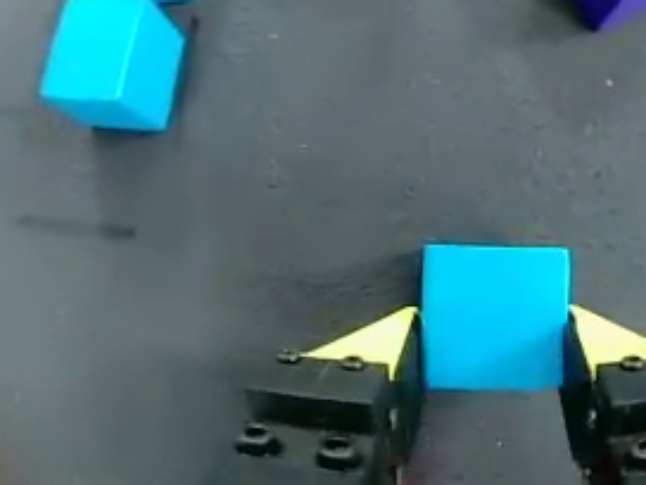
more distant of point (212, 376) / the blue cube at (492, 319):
point (212, 376)
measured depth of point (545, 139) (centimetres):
12.7
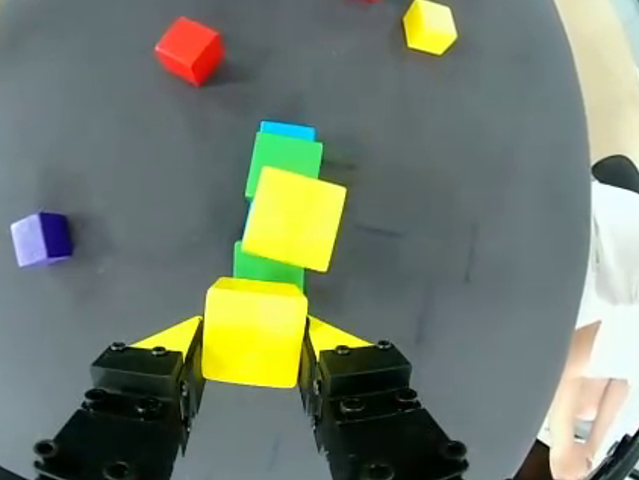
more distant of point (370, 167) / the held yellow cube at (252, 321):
point (370, 167)
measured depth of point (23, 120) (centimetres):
15.5
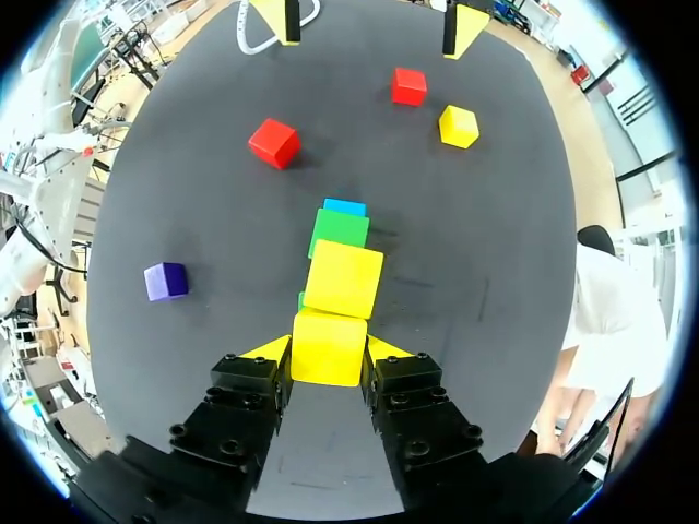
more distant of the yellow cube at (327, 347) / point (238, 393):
yellow cube at (327, 347)
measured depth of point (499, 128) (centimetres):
19.9
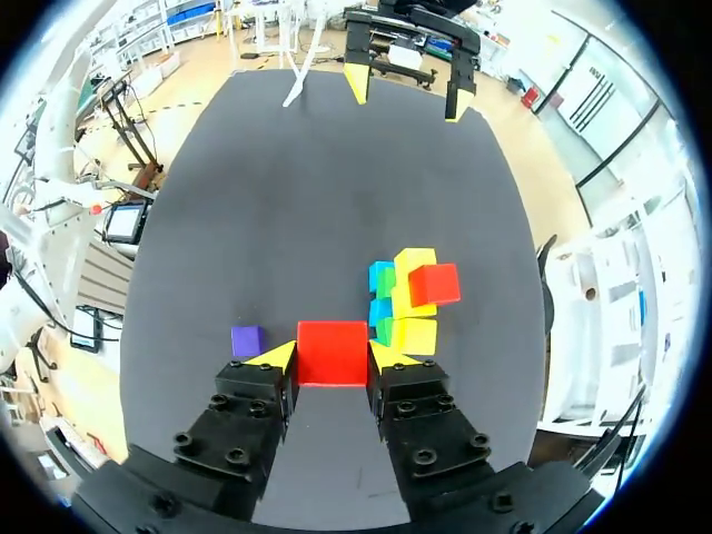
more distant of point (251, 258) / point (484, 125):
point (484, 125)
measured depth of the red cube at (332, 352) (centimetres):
9.6
